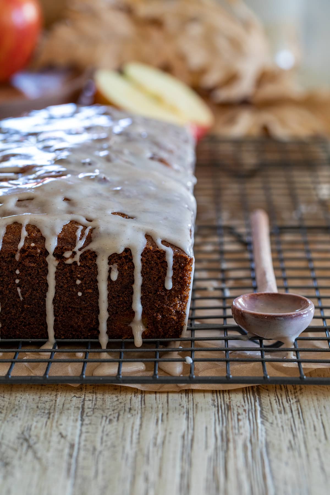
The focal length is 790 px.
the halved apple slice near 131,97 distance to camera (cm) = 58.6
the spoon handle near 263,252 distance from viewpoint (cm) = 42.7
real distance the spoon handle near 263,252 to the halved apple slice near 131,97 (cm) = 21.0
